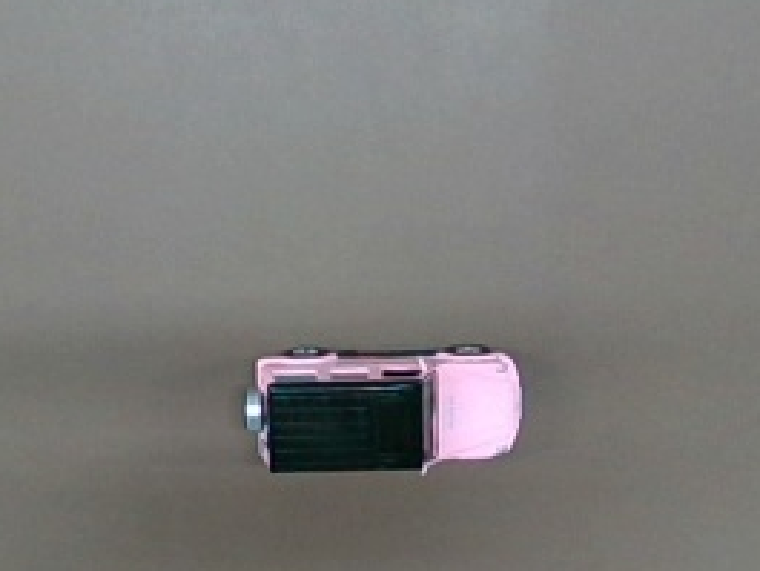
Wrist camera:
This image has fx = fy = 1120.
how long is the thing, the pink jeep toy 128mm.
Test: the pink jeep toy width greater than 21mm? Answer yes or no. Yes.
